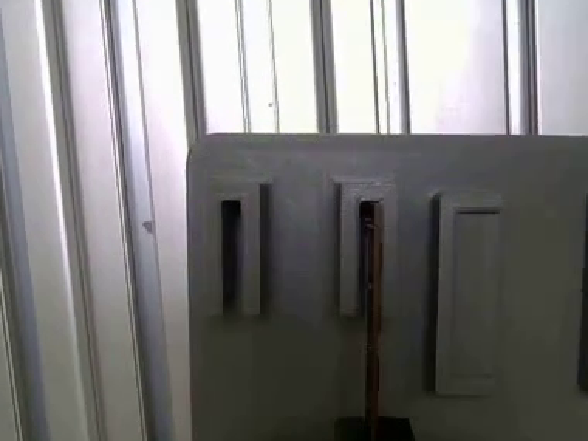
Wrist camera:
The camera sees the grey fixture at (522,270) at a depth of 17.7 cm.
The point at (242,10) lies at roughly 18.8 cm from the camera.
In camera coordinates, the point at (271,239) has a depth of 17.7 cm.
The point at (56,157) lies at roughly 19.0 cm from the camera.
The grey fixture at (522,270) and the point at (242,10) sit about 11.3 cm from each other.
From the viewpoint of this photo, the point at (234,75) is 18.7 cm away.
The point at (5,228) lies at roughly 19.2 cm from the camera.
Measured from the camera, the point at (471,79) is 18.5 cm away.
